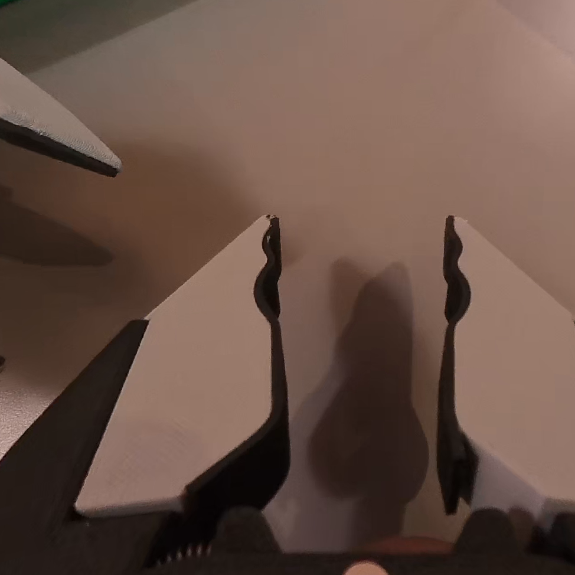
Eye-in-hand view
Operator: Distance of the point at (368, 380) from the lens? A rough figure will do.
Robot: 0.16 m.
Operator: The point at (78, 126) further away than the point at (166, 311)? Yes or no?
Robot: Yes.
Operator: Give the depth of the point at (326, 339) relative to the camera. A rough figure will do.
Robot: 0.17 m.
Operator: From this vantage point, how far off is the point at (106, 241)? A rough figure will do.
Robot: 0.19 m.
